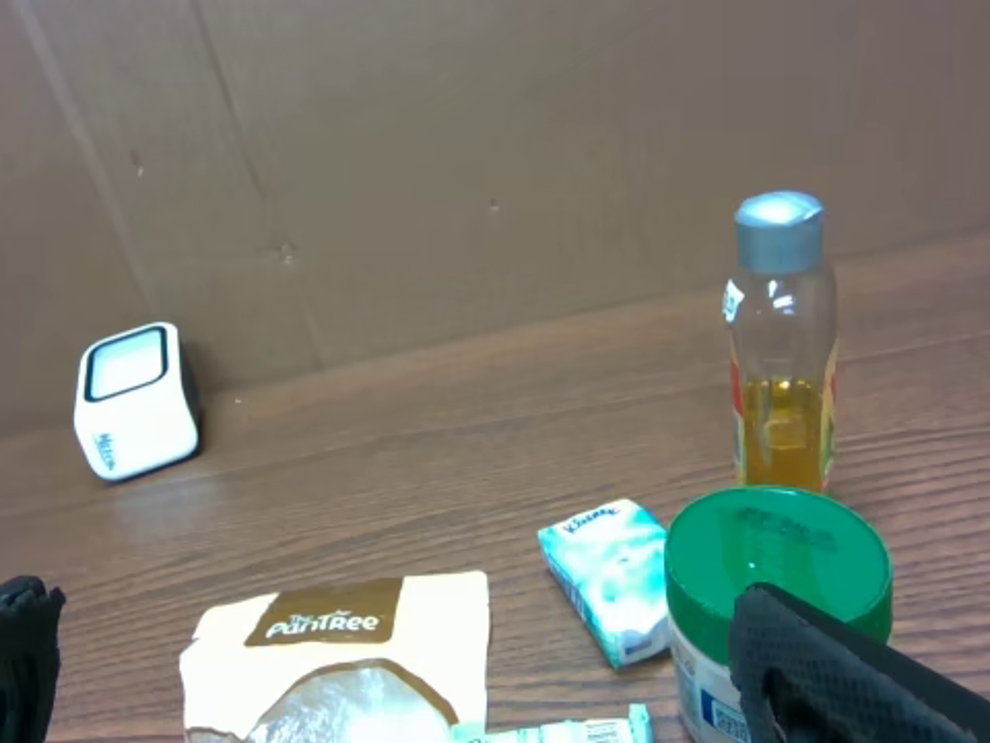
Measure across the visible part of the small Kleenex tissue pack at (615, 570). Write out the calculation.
Real span ≈ 7.3 cm
Endpoints: (591, 511), (650, 654)
Span in the image = √((650 − 591)² + (654 − 511)²) = 155 px
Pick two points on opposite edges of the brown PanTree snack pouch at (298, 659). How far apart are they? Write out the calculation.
Real span ≈ 14.8 cm
Endpoints: (180, 662), (485, 655)
Span in the image = √((485 − 180)² + (662 − 655)²) = 305 px
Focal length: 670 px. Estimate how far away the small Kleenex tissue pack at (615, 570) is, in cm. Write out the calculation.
Distance from the camera = focal length × real span / span in the image = 670 × 7.3 / 155 = 31.6 cm
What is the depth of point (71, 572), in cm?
45.6
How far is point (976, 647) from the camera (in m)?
0.25
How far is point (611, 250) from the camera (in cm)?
58.7
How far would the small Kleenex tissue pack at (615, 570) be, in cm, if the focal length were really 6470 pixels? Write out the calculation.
Distance from the camera = focal length × real span / span in the image = 6470 × 7.3 / 155 = 304.7 cm
